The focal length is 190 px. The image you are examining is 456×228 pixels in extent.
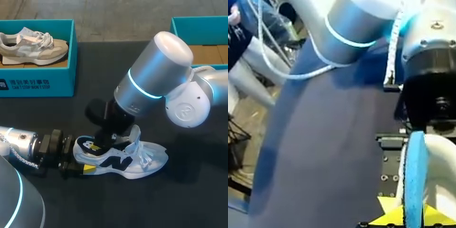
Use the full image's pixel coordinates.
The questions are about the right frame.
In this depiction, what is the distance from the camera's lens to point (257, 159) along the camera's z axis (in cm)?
38.9

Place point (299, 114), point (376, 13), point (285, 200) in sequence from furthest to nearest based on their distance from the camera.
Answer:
point (299, 114)
point (285, 200)
point (376, 13)

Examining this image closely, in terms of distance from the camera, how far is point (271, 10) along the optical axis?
2.32 m

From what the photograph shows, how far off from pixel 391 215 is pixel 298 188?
228mm

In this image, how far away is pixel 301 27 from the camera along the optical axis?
132.30 inches

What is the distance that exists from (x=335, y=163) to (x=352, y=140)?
0.04 metres

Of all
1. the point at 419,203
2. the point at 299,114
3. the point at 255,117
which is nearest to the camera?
the point at 419,203

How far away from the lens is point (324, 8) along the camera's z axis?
0.28 m

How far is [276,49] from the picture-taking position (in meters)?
2.02

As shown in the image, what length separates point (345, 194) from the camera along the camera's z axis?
24.4cm

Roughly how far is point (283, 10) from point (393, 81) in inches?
129.16

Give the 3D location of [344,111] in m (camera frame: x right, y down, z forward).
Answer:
(0.005, -0.005, 0.334)

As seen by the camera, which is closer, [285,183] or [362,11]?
[362,11]

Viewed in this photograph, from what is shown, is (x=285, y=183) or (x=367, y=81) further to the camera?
(x=367, y=81)

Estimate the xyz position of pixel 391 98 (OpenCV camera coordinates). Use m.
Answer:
(0.078, -0.025, 0.301)

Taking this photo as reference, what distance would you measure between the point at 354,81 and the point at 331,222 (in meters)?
0.25

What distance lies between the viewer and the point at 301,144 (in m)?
0.34

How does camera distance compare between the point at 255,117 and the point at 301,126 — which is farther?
the point at 255,117

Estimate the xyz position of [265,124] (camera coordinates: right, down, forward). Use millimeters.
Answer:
(-853, 84, 1983)

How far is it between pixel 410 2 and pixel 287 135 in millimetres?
312

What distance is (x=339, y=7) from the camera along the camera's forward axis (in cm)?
24.6

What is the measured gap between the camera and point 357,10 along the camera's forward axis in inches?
9.01

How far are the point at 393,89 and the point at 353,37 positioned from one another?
104 mm
